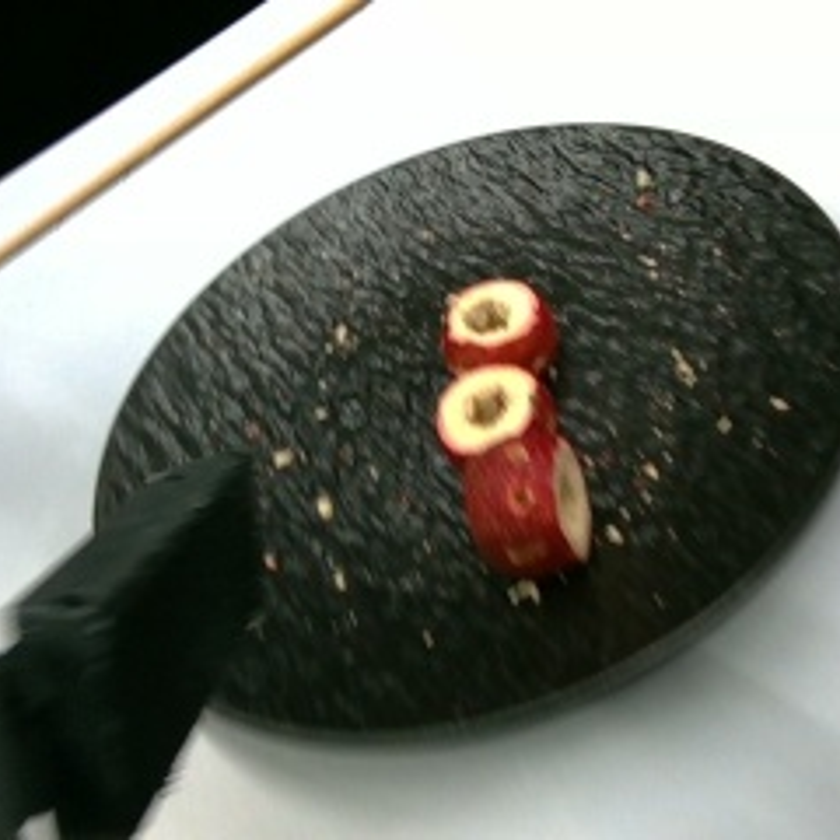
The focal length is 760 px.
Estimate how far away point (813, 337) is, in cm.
17.2
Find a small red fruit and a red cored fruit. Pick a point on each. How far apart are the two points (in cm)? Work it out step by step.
Small red fruit: at (495, 404), depth ≈ 18.5 cm
Red cored fruit: at (502, 320), depth ≈ 20.3 cm
Offset in the image plane ≈ 2.3 cm
Depth offset = 20.3 - 18.5 = 1.8 cm
Distance = sqrt(offset in the image plane^2 + depth offset^2) = sqrt(2.3^2 + 1.8^2) = 2.9 cm
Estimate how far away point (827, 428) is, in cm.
15.5
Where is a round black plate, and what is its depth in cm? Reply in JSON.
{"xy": [680, 253], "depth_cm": 21.2}
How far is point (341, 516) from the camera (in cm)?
19.5
